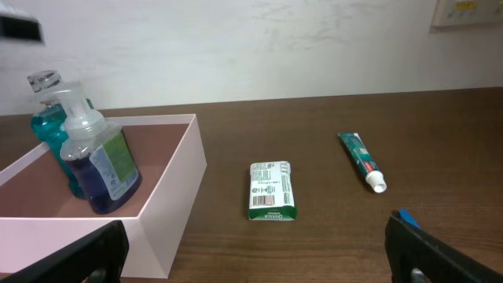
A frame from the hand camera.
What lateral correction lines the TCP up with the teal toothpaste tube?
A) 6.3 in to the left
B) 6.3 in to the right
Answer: B) 6.3 in to the right
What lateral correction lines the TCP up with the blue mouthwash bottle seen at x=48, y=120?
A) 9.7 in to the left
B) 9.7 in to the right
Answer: A) 9.7 in to the left
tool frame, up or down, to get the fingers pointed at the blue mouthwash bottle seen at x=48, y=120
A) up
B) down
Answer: B) down
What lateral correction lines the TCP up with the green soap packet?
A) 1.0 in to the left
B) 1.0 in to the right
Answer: B) 1.0 in to the right
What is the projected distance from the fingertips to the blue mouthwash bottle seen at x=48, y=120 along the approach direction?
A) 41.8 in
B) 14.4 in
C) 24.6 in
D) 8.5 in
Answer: D) 8.5 in
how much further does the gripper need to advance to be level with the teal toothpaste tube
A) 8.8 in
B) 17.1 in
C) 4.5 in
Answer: A) 8.8 in
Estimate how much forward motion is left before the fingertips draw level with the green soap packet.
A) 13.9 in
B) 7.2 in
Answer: B) 7.2 in
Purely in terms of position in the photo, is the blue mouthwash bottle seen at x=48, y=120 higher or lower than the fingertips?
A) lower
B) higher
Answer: B) higher
